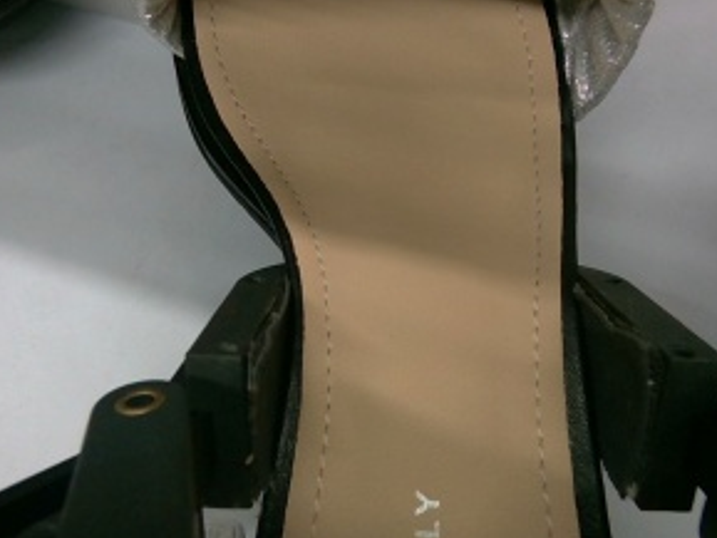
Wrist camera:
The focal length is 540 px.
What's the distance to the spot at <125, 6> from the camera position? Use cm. 16.2
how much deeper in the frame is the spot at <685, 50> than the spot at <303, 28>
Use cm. 5.1
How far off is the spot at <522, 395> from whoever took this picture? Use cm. 7.7
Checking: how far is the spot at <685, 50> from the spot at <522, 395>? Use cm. 13.0
